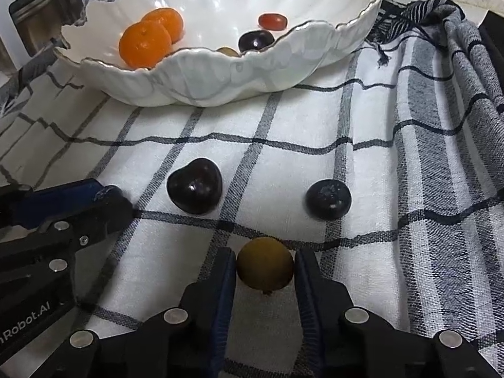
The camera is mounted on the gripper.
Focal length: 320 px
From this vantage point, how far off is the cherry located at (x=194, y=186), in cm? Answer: 15.3
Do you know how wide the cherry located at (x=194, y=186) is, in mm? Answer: 29
